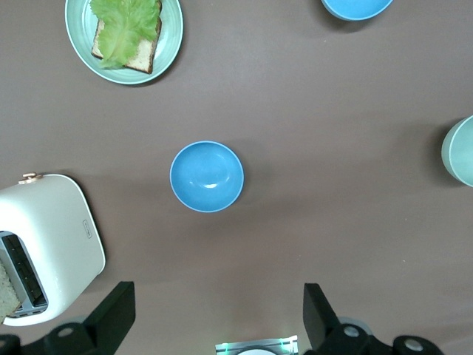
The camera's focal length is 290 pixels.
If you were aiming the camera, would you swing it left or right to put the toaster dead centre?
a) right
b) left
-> b)
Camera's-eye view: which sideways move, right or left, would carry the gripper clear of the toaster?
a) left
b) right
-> b)
